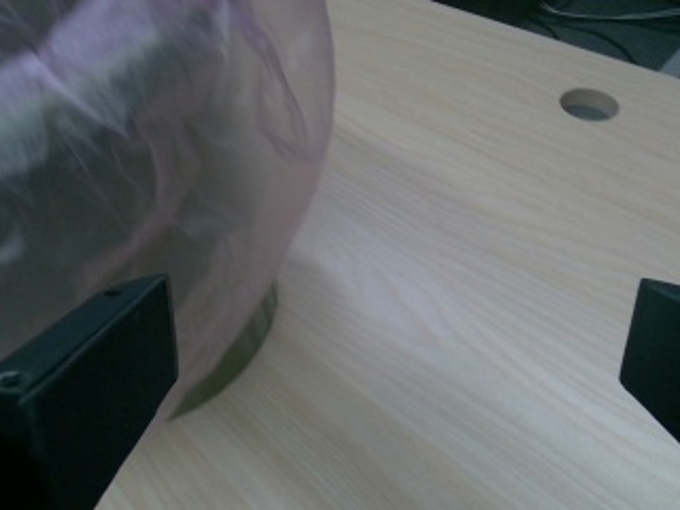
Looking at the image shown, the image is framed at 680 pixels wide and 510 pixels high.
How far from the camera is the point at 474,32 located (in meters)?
0.49

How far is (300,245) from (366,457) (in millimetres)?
151

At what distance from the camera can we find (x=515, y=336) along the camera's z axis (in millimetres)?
275

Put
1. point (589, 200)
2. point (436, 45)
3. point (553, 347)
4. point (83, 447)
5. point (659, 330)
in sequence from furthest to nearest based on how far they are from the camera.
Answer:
point (436, 45), point (589, 200), point (553, 347), point (659, 330), point (83, 447)

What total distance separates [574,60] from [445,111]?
15.4 centimetres

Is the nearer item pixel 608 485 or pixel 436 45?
pixel 608 485

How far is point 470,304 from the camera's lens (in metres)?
0.29

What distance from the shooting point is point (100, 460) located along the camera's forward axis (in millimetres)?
62

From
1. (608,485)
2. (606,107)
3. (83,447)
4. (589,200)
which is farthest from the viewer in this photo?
(606,107)

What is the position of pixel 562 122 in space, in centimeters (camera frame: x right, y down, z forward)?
(19.2, -11.5, 39.2)

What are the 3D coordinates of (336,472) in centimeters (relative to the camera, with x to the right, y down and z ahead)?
(-0.2, 11.2, 23.8)

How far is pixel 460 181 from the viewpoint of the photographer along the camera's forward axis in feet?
1.18

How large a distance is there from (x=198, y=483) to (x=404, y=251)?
0.19m

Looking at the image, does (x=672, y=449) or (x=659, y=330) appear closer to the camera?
(x=659, y=330)

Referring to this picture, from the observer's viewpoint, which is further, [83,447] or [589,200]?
[589,200]

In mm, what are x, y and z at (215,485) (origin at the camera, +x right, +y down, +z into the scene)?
(-64, 119, 238)

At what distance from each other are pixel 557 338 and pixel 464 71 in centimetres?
29.3

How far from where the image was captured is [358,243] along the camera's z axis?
1.079ft

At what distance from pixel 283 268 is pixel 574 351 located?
0.625 ft

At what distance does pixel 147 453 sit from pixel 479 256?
23.4 centimetres

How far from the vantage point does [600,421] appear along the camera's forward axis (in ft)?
0.79

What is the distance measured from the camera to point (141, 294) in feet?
0.24

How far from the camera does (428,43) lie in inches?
19.27
